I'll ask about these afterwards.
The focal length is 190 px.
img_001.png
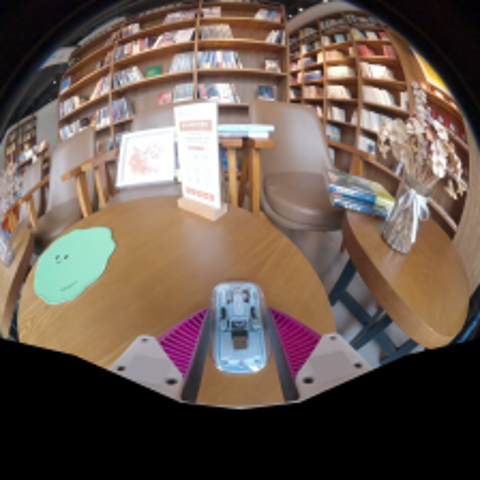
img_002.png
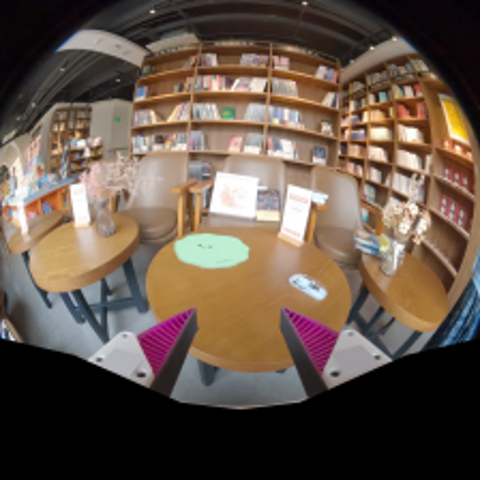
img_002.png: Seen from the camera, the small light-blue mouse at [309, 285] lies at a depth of 47 cm.
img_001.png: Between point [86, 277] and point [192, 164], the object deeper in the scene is point [192, 164].
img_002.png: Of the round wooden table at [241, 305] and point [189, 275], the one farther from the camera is point [189, 275].
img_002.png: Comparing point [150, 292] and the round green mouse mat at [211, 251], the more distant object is the round green mouse mat at [211, 251].
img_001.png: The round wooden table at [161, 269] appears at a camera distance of 25 cm.
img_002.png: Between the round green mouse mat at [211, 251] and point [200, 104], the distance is 196 cm.
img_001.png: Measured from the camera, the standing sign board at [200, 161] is 32 cm away.
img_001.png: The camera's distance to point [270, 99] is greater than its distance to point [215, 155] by 122 cm.
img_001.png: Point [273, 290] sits 23 cm from the camera.
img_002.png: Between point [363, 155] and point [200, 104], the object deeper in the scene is point [363, 155].
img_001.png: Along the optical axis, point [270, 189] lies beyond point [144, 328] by 54 cm.
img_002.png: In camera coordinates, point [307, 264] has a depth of 59 cm.
